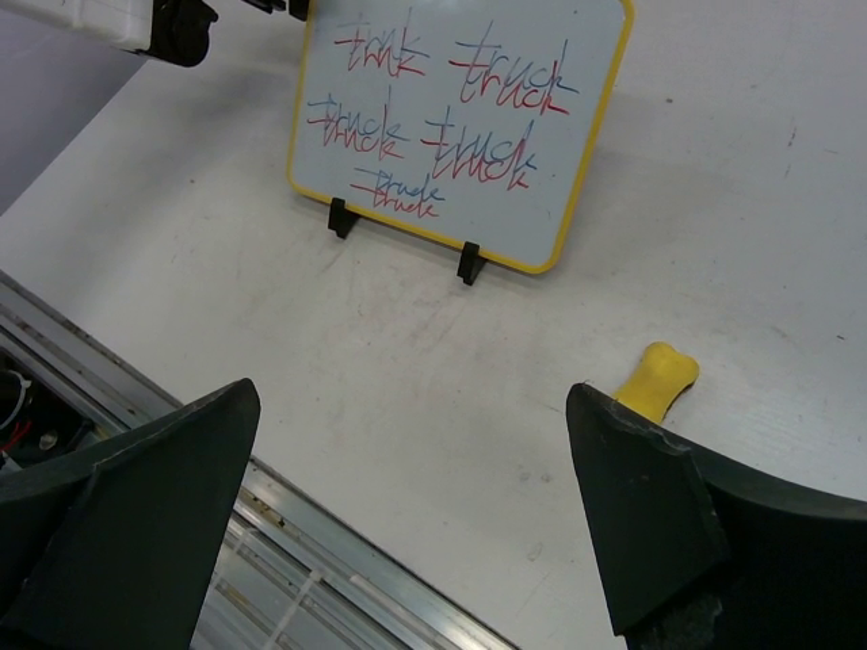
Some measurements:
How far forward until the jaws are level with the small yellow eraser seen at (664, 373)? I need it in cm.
approximately 13.8 cm
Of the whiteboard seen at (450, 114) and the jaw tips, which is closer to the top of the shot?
the whiteboard seen at (450, 114)
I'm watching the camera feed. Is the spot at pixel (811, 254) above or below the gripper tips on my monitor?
above
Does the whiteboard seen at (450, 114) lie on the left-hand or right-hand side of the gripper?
right
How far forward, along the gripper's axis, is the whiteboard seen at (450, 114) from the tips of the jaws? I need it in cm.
approximately 34.1 cm
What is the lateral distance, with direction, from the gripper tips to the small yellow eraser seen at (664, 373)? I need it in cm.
right 17.2 cm
